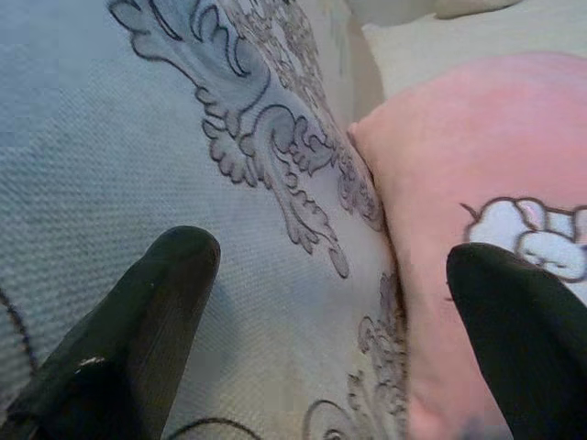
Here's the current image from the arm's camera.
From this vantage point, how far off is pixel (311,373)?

0.153 meters

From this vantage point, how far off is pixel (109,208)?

0.096 meters

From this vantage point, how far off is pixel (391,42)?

1.001 meters

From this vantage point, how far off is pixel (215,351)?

0.112 meters

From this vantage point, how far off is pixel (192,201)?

0.124 meters

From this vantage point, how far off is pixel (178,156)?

0.126 meters

